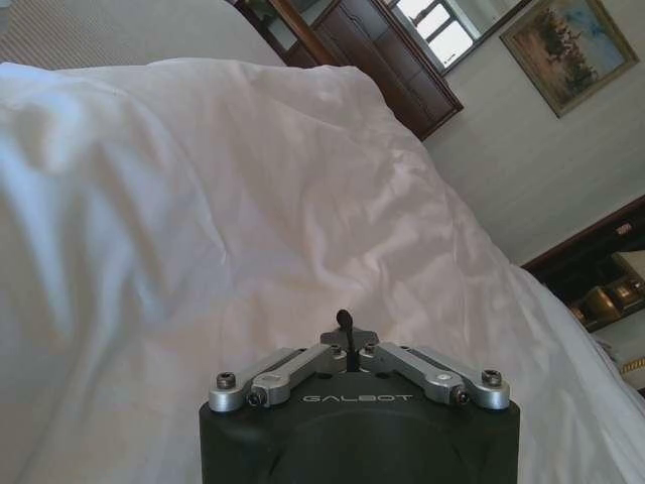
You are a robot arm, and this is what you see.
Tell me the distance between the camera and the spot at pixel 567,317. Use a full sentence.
The camera sees the spot at pixel 567,317 at a depth of 1.40 m.
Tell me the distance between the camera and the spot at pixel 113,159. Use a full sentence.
The camera sees the spot at pixel 113,159 at a depth of 0.19 m.
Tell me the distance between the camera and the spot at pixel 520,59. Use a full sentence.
The camera sees the spot at pixel 520,59 at a depth of 3.02 m.
